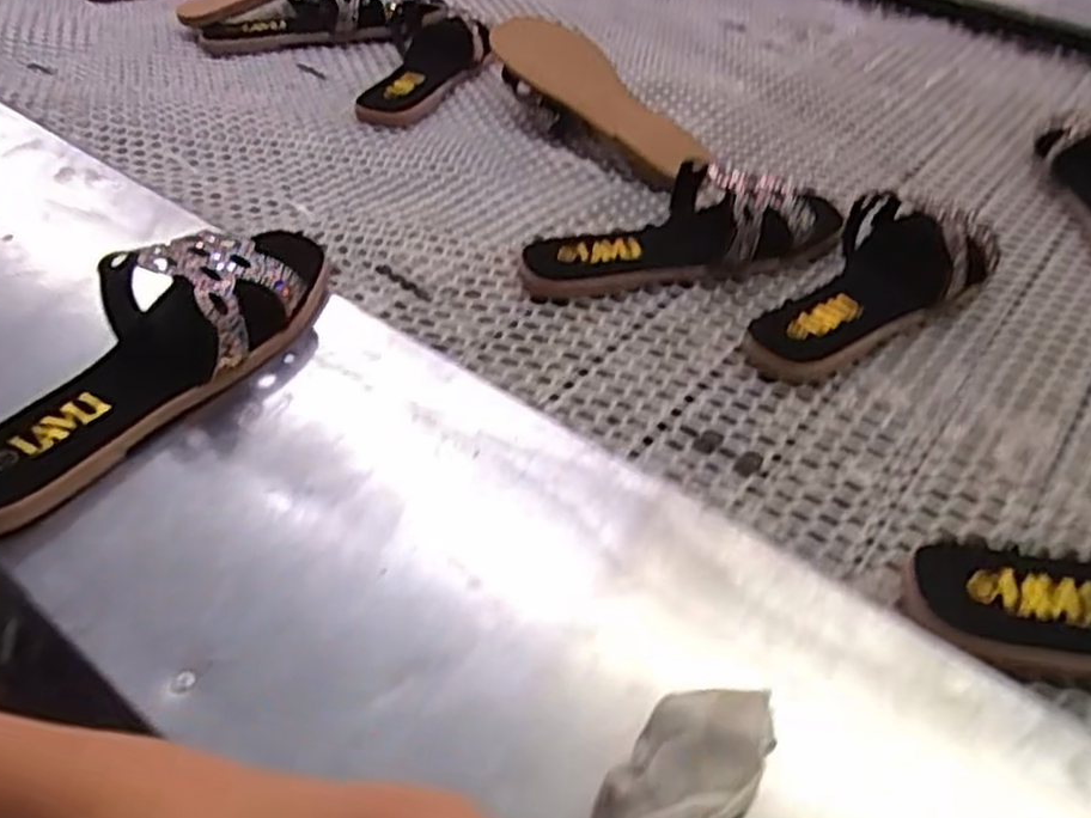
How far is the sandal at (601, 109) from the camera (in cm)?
79.5
